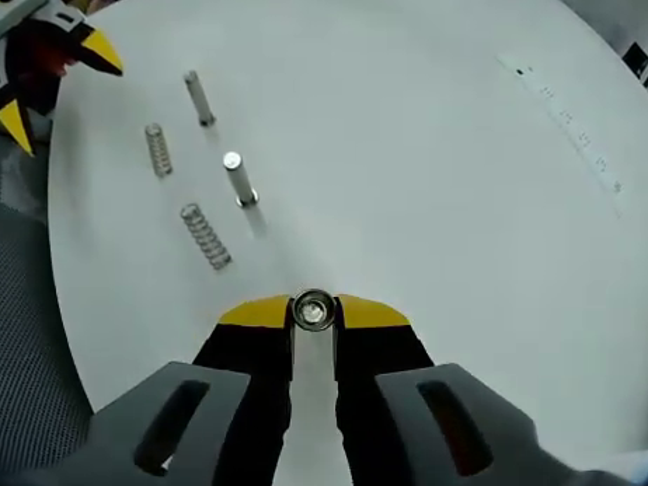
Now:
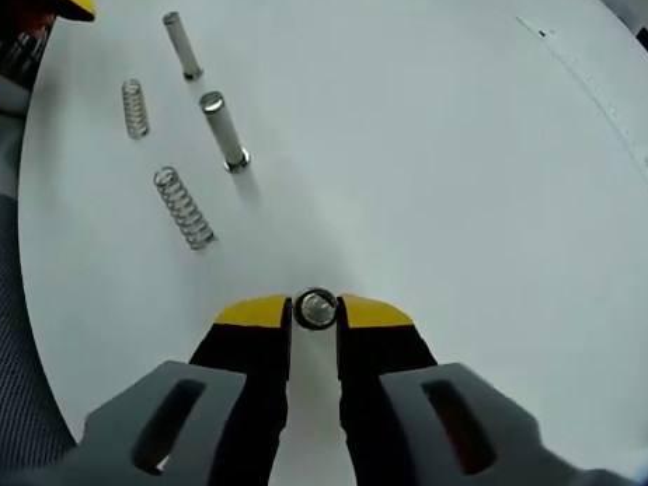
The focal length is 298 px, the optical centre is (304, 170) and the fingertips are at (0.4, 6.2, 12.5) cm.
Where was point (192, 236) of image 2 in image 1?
[214, 259]
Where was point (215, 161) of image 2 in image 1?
[229, 197]
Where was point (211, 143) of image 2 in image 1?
[226, 183]
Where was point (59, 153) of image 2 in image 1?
[87, 183]
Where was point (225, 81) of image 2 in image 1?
[235, 123]
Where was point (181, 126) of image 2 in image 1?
[199, 166]
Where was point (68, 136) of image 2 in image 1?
[94, 168]
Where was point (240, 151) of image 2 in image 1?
[250, 192]
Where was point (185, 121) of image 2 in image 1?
[203, 161]
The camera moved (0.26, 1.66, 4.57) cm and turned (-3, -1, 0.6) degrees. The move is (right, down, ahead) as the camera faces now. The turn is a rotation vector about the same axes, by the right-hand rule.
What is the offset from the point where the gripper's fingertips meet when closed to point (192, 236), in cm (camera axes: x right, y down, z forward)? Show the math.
In image 1: (214, 259)
Lens distortion: small
Corrected for the turn = (214, 259) rotated by (3, 1, -0.6) degrees = (222, 243)
Parallax in x = 222 − 192 = 30 px
Pixels from centre = 222 − 304 = -82 px
Depth = (focal length × move right − pixels from centre × move ahead) / parallax = (298 × 0.26 − (-82) × 4.57) / 30 = (77.48 − (-374.74)) / 30 = 452.22 / 30 = 15.1 cm
Right of the camera ≈ -6.1 cm
Down from the camera ≈ 3.6 cm
From the fingertips = (right, down, depth) − fingertips = (-6.1, 3.6, 15.1) − (0.4, 6.2, 12.5) = (-6.5, -2.6, 2.6) cm
Between the fingers? no
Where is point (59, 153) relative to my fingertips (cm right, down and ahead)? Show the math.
In image 1: (87, 183)
Lens distortion: too large to triangulate
Estimated depth ≈ 18.9 cm
Right of the camera ≈ -20.7 cm
Down from the camera ≈ -1.4 cm
From the fingertips = (right, down, depth) − fingertips = (-20.7, -1.4, 18.9) − (0.4, 6.2, 12.5) = (-21.1, -7.6, 6.4) cm
Between the fingers? no
